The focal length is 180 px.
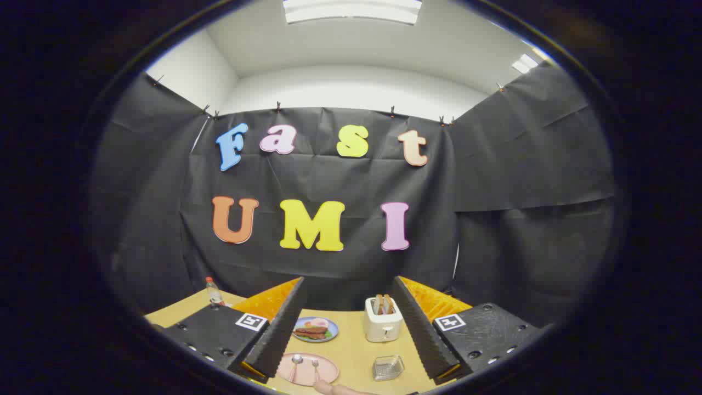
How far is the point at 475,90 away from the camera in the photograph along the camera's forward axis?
122.5 centimetres

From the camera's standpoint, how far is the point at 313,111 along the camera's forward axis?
1036 mm

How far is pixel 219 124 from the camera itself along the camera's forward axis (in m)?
0.918

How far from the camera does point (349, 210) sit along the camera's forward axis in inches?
37.43

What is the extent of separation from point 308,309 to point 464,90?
2.443m

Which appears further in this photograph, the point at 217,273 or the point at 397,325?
the point at 217,273

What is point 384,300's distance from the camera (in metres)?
0.581

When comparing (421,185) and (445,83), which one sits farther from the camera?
(445,83)

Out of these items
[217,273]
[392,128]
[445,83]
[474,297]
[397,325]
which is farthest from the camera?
[445,83]

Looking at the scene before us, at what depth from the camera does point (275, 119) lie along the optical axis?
995mm

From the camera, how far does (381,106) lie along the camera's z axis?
1104 millimetres

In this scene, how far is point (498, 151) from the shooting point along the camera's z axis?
0.652 metres

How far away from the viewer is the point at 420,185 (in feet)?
3.292

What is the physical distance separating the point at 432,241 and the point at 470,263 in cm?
29.2

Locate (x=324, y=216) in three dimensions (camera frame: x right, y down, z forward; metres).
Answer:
(-0.167, 0.094, 0.925)

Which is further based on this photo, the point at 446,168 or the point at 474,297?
the point at 446,168

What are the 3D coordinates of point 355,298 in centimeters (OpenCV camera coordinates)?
(-0.4, 61.5, 84.3)

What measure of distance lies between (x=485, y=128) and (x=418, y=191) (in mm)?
622

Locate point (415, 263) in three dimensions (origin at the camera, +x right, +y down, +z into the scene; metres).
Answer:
(0.345, 0.413, 0.926)

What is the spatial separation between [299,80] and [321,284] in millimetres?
1722

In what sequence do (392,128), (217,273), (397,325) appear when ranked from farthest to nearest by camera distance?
(392,128)
(217,273)
(397,325)

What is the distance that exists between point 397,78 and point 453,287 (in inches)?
76.50

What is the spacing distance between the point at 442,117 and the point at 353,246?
1252 mm
